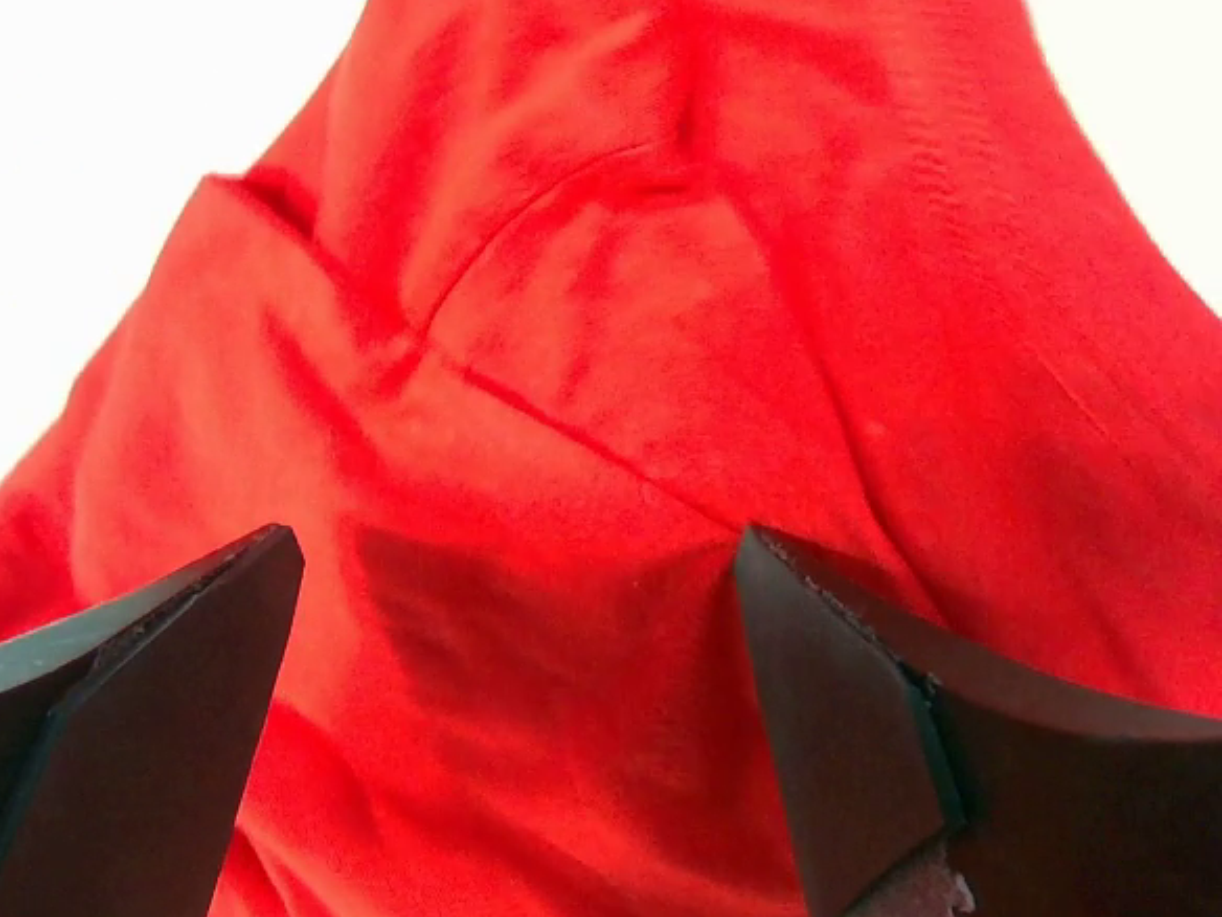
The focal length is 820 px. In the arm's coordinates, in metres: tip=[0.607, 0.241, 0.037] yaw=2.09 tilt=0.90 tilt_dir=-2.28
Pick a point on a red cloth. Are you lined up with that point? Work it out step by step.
Red cloth: pixel (643, 248)
Spot straight below the gripper: (540, 538)
Offset right in the image ≈ 0.018 m
Offset up in the image ≈ 0.055 m
Image right, in the arm's axes = (cos(yaw), sin(yaw)) = (cos(2.09), sin(2.09)) = (-0.496, 0.868)
Image up, in the arm's axes = (-sin(yaw), cos(yaw)) = (-0.868, -0.496)
Move = offset right × image right + offset up × image up = 0.018 × (-0.496, 0.868) + 0.055 × (-0.868, -0.496) = (-0.057, -0.012) m
Target = tip + move = (0.607, 0.241) + (-0.057, -0.012) = (0.550, 0.229) m
Distance to move = √((-0.057)² + (-0.012)²) = 0.058 m
Lined up (within 0.02 m)? 0.058 ≥ 0.02, so no
